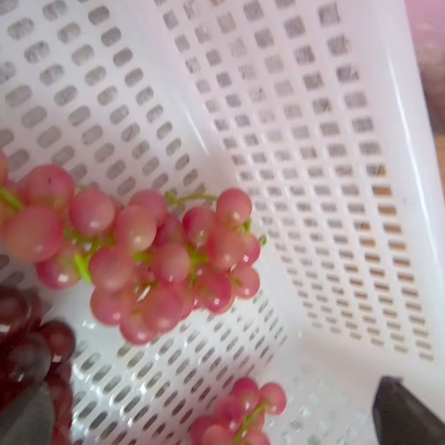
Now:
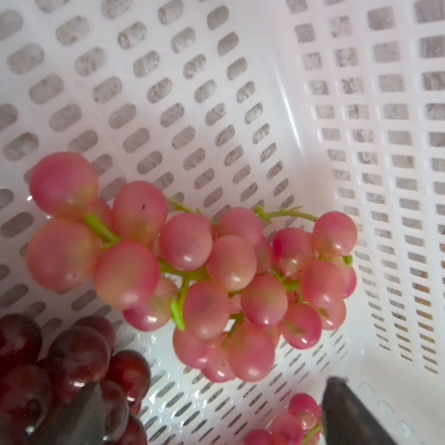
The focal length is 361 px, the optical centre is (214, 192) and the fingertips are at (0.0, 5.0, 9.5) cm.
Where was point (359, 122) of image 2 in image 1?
[237, 109]
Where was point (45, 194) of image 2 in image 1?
out of view
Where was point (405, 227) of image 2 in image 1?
[293, 195]
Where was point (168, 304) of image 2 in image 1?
[74, 260]
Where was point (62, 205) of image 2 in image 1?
out of view
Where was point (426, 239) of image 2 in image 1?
[310, 202]
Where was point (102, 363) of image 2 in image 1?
[22, 314]
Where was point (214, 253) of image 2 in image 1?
[118, 220]
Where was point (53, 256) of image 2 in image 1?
out of view
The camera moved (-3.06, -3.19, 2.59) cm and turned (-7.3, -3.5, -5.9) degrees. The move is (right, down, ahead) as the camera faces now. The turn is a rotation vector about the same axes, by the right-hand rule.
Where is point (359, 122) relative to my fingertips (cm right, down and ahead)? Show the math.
Same point in image 1: (237, 109)
Lens distortion: small
With the camera's turn undone = (237, 109) rotated by (7.3, 3.5, 5.9) degrees = (272, 62)
Shift in x = 272 - 359 = -87 px
Pixels from centre = 272 - 214 = 58 px
Depth = (focal length * move right - pixels from centre * move ahead) / shift = (361 * (-3.06) - 58 * 2.59) / (-87) = (-1104.66 - 150.22) / (-87) = -1254.88 / (-87) = 14.4 cm
Right of the camera ~ 5.8 cm
Down from the camera ~ -2.6 cm
Offset = (right, down, depth) - fingertips = (5.8, -2.6, 14.4) - (0.0, 5.0, 9.5) = (5.8, -7.6, 4.9) cm
Between the fingers? no
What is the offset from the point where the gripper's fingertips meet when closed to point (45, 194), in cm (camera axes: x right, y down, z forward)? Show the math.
Same point in image 1: out of view, so can't triangulate
Estimated depth ~ 9.8 cm
Right of the camera = (x - centre x) * depth / focal length = (45 - 214) * 9.8 / 361 = -4.6 cm
Down from the camera = (y - centre y) * depth / focal length = (194 - 192) * 9.8 / 361 = 0.1 cm
Offset = (right, down, depth) - fingertips = (-4.6, 0.1, 9.8) - (0.0, 5.0, 9.5) = (-4.6, -4.9, 0.3) cm
Between the fingers? no
